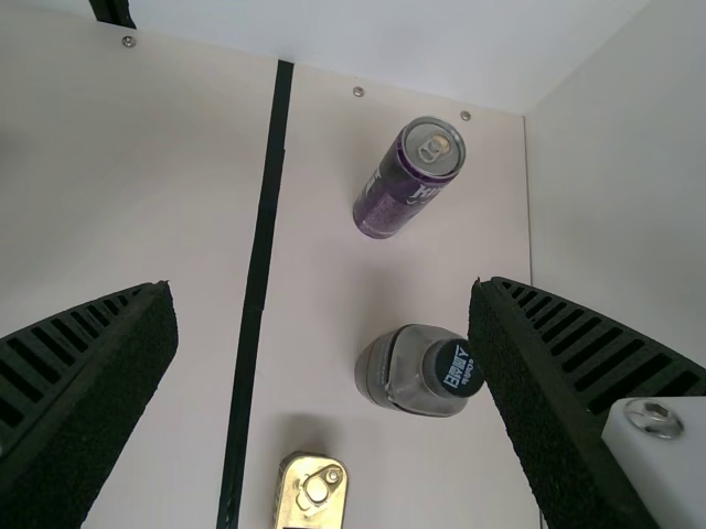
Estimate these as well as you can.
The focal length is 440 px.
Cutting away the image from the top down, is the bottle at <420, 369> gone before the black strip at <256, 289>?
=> No
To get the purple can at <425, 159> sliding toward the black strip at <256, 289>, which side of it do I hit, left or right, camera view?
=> Right
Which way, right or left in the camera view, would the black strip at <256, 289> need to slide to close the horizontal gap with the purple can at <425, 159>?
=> Right
